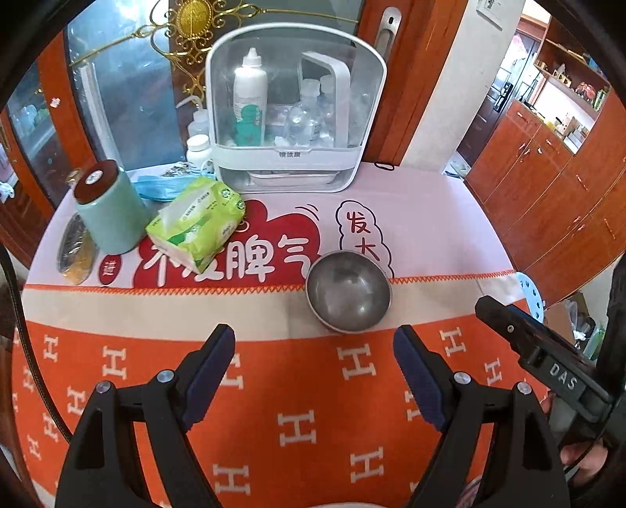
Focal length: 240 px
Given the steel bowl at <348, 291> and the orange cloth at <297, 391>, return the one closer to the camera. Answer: The orange cloth.
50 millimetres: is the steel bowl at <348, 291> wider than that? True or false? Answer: true
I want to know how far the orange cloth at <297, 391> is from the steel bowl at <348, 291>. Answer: Looks like 145 millimetres.
